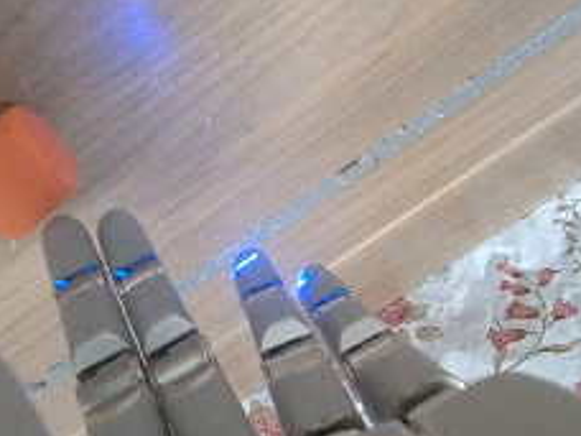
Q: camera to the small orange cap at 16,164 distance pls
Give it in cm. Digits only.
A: 14.8
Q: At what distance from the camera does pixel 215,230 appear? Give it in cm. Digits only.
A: 27.1
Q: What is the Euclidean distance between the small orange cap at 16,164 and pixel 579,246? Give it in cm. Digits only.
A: 50.9
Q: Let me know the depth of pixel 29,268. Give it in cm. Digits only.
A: 21.4
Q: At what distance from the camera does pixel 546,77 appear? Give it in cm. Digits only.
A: 34.9
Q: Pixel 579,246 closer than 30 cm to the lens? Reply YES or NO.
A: NO
